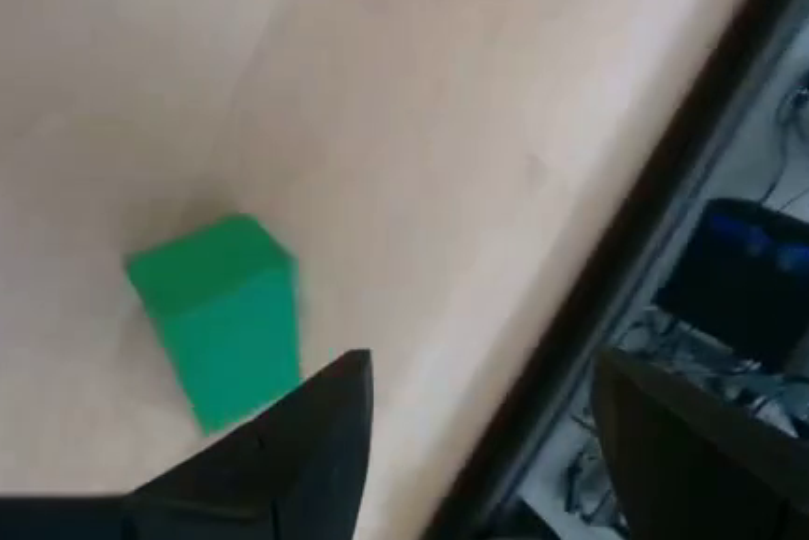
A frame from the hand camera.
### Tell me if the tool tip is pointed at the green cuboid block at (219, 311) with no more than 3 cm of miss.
nope

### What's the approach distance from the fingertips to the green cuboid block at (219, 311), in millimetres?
Looks like 15 mm.

